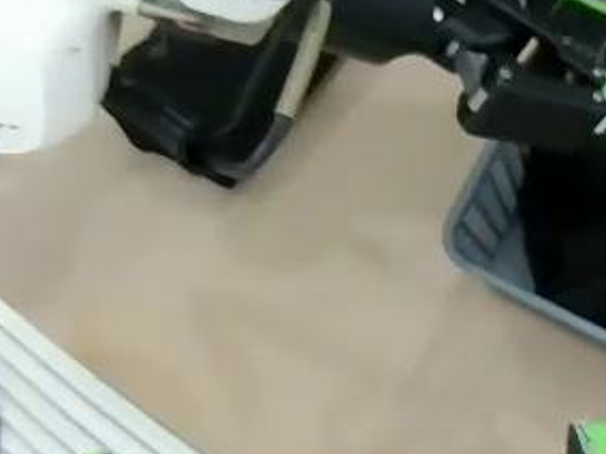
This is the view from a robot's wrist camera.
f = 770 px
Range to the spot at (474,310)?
Depth: 0.568 metres.

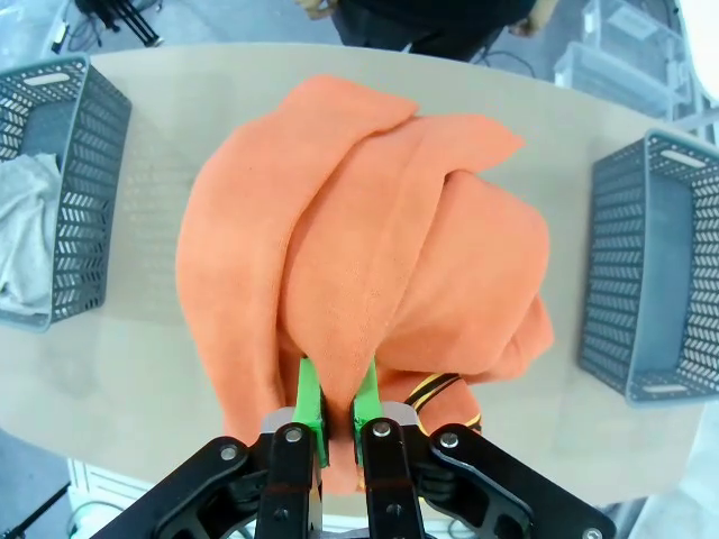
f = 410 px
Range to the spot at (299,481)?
Depth: 0.085 metres.

